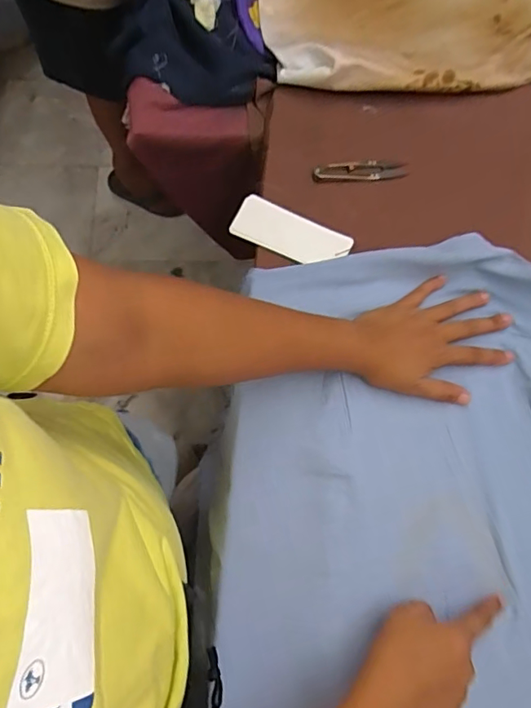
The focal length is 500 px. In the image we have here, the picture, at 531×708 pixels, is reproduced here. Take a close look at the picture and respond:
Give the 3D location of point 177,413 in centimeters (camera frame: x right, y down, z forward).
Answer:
(-22.7, 15.7, 128.7)

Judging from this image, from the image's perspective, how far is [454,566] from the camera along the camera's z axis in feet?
1.445

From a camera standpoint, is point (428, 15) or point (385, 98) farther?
point (428, 15)

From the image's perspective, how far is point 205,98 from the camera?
23.22 inches

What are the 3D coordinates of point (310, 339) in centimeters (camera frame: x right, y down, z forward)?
(3.6, -1.1, 41.2)

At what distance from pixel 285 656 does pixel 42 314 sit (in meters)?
0.347

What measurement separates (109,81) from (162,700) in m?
1.214

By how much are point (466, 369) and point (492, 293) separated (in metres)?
0.088

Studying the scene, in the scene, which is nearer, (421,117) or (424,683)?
(424,683)

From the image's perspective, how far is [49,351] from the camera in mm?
234

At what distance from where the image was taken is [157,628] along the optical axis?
30.5 centimetres

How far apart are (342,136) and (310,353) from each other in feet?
0.940

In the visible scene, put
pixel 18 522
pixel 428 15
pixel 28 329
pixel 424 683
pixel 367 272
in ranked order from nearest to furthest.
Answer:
pixel 18 522
pixel 28 329
pixel 424 683
pixel 367 272
pixel 428 15

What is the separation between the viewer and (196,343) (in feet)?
1.130

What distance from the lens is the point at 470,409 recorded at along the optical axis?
48.2 centimetres

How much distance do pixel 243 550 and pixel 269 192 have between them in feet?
1.206

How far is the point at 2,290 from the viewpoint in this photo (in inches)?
7.94

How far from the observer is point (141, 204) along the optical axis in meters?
1.574

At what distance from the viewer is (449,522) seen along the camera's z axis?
0.452 m

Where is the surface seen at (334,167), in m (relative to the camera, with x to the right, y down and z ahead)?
(0.074, -0.198, 0.555)

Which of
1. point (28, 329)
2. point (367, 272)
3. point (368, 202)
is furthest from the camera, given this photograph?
point (368, 202)

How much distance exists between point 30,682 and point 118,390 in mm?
182
